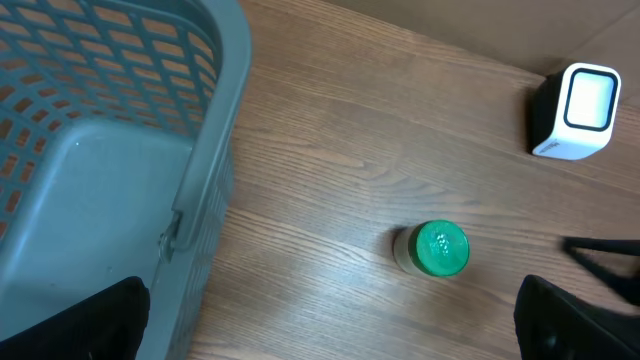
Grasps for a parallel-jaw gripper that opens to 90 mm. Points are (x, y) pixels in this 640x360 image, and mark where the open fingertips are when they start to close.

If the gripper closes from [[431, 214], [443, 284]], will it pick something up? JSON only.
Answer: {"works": true}

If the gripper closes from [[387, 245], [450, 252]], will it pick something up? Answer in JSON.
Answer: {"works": false, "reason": "finger_hits_object"}

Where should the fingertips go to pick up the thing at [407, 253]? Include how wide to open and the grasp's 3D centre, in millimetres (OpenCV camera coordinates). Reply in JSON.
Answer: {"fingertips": [[426, 214], [437, 285]], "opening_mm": 86, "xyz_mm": [137, 85, 403]}

